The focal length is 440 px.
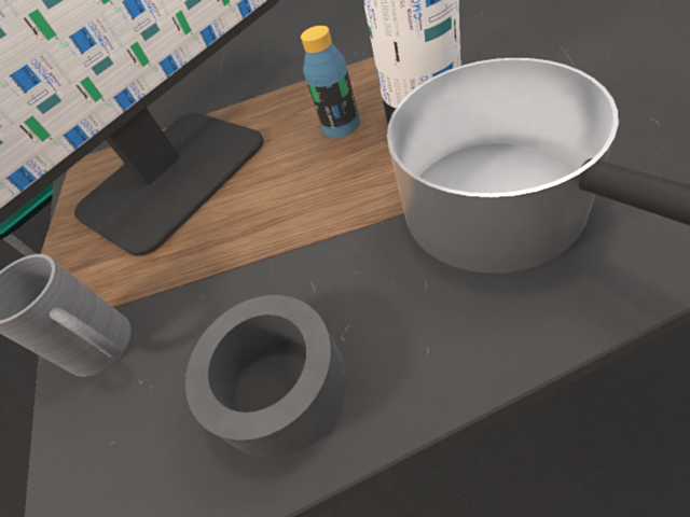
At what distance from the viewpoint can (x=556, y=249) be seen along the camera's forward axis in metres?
0.359

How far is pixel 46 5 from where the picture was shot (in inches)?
15.80

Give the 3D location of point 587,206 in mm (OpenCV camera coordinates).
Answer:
(187, -40, 341)

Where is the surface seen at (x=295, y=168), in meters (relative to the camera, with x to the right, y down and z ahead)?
(-0.058, -0.106, 0.521)

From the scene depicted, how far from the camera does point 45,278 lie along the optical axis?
0.395 metres

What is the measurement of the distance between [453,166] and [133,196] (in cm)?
38.6

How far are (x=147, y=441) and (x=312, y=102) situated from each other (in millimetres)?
447

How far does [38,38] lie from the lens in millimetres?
405

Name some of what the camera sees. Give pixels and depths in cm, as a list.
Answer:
- mug (53, 309): 34.8 cm
- pot (509, 151): 45.0 cm
- monitor (106, 92): 46.7 cm

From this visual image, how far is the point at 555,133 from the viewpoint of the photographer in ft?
1.352

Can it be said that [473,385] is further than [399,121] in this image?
No

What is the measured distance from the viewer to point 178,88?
71.9cm

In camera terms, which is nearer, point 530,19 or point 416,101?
point 416,101

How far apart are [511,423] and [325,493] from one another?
1024mm

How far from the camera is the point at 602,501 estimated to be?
1030 millimetres

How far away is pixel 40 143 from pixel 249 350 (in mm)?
298

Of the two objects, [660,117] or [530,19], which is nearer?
[660,117]

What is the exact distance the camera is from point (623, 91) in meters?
0.471
